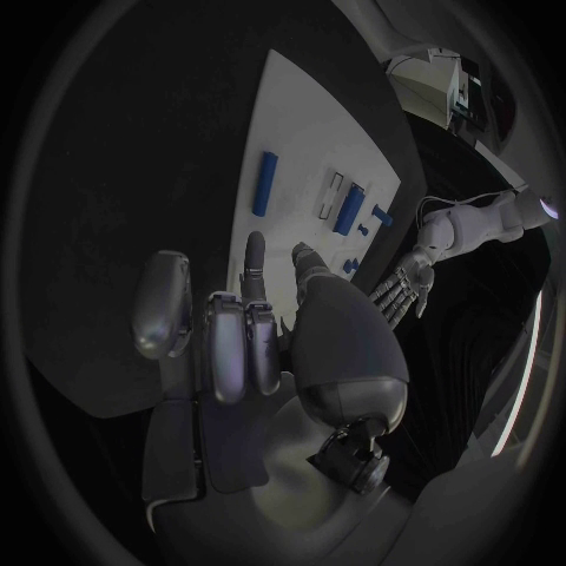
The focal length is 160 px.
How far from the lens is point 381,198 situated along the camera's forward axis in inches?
11.25

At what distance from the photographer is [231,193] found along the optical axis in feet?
0.456

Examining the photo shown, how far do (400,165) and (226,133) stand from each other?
0.380 m

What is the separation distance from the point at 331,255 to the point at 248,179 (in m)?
0.211

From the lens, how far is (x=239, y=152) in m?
0.121

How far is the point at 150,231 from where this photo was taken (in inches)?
4.49

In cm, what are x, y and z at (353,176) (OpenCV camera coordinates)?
(11.4, -13.1, 20.7)

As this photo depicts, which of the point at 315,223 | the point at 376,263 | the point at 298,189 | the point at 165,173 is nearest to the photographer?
the point at 165,173

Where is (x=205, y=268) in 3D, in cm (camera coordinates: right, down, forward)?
(-8.3, -1.3, 17.0)

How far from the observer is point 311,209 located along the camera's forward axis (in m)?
0.203

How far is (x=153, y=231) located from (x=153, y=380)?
25.1 centimetres

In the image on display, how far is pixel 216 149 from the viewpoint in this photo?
0.109 metres

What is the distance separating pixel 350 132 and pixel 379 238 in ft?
1.043

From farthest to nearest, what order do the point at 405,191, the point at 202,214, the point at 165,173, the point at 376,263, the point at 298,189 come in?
the point at 376,263 > the point at 405,191 > the point at 298,189 > the point at 202,214 > the point at 165,173

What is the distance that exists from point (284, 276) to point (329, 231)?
9.6cm

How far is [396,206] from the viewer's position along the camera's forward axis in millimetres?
366

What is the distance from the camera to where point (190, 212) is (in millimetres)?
128

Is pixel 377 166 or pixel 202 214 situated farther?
pixel 377 166

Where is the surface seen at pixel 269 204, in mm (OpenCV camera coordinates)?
(-10, -69, 166)

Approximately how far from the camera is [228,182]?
13.1 centimetres

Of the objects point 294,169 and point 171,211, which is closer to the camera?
point 171,211

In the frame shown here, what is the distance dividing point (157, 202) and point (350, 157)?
0.776ft

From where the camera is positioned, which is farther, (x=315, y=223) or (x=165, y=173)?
(x=315, y=223)
